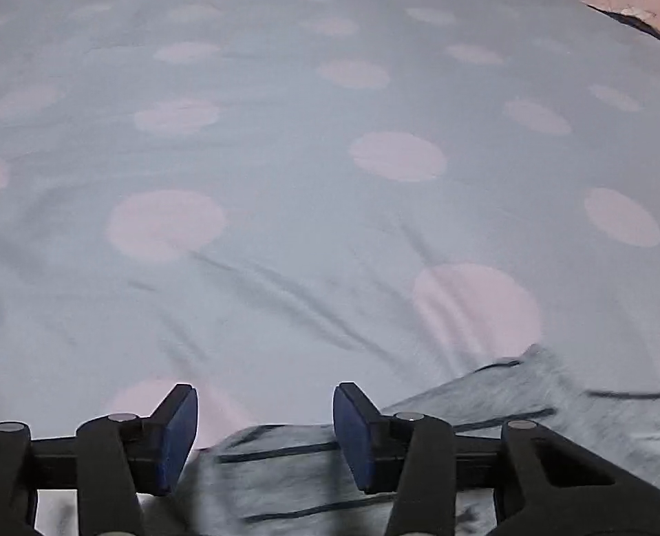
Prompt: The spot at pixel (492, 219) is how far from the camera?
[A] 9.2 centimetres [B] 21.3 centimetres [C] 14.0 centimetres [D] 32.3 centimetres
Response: [D] 32.3 centimetres

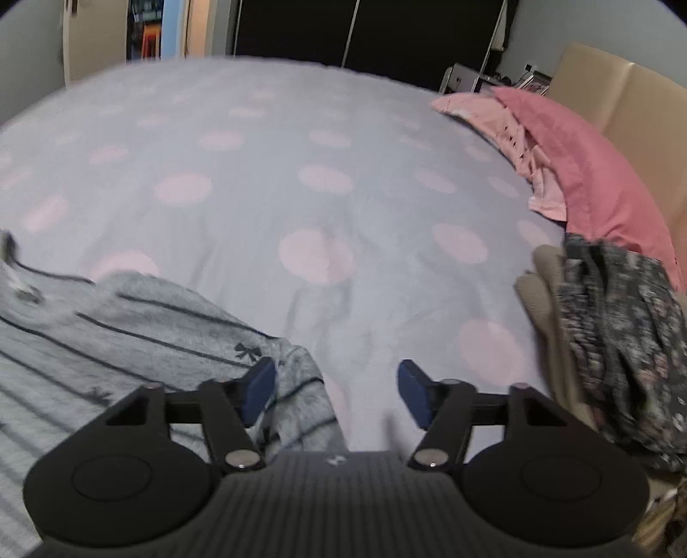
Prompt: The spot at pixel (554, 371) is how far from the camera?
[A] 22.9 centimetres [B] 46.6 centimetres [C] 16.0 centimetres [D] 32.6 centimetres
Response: [A] 22.9 centimetres

